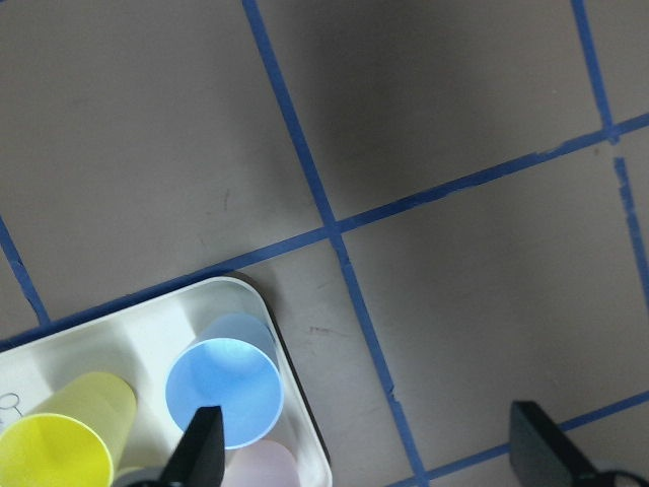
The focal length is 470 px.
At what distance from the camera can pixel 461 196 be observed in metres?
0.381

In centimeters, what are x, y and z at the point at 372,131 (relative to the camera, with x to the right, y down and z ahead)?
(3.5, -8.9, 36.7)

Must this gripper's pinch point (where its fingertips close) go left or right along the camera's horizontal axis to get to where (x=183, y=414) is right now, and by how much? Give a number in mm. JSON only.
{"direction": "left", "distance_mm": 110}

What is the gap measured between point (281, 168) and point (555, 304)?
25.9cm

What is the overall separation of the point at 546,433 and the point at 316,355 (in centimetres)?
28.4

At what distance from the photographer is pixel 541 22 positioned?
0.362 meters

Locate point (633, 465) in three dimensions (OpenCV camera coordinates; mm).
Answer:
(285, 205, 436)

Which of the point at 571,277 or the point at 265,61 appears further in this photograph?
the point at 571,277

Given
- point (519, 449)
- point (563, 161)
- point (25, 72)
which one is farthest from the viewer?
point (563, 161)

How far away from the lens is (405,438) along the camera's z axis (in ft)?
1.361

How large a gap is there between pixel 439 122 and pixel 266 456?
0.300 metres

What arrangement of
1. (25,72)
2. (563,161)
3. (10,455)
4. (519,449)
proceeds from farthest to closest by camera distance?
(563,161), (25,72), (10,455), (519,449)

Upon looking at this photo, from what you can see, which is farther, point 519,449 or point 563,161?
point 563,161

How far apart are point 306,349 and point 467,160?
203 millimetres

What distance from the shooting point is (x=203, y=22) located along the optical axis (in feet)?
1.133

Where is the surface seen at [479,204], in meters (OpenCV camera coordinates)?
(0.124, -0.033, 0.383)

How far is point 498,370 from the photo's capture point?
410 millimetres

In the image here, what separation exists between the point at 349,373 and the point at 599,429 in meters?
0.238

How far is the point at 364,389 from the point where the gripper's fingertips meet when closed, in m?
0.253

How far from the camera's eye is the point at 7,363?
14.74 inches

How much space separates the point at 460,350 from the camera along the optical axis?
40.4 centimetres

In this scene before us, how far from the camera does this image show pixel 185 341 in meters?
0.383

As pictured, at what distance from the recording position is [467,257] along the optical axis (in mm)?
390

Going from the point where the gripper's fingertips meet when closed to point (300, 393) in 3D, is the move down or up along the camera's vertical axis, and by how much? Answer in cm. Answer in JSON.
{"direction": "down", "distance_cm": 6.6}

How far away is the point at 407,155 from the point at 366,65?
0.075 meters

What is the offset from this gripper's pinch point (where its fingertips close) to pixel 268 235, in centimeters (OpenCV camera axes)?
(-6.0, -6.5, 21.5)
